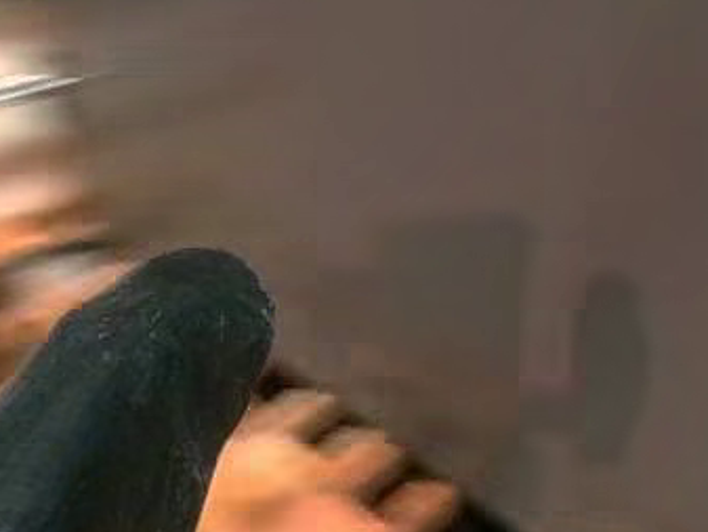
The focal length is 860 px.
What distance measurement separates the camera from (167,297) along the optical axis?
0.08 metres

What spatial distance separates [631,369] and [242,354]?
17.7cm

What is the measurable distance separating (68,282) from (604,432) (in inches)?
11.05

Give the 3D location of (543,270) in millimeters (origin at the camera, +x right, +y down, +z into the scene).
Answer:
(57, 2, 252)

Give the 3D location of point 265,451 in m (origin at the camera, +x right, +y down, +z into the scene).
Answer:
(-0.032, 0.070, 0.336)

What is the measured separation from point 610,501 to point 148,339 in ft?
0.78

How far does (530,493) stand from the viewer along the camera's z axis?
1.002 ft

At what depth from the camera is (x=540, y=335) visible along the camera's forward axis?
26.5 cm

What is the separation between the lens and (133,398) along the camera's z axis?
0.07 meters

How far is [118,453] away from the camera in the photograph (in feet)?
0.23

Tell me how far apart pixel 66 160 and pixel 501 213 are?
26.2cm

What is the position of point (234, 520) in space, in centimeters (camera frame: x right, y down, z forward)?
(-4.1, 8.9, 31.3)

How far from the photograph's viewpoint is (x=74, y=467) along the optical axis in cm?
6.5

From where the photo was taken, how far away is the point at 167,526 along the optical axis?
0.260 ft

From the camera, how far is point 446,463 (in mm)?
331

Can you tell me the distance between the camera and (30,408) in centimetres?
6.7

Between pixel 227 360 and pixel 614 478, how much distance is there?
21.3 centimetres
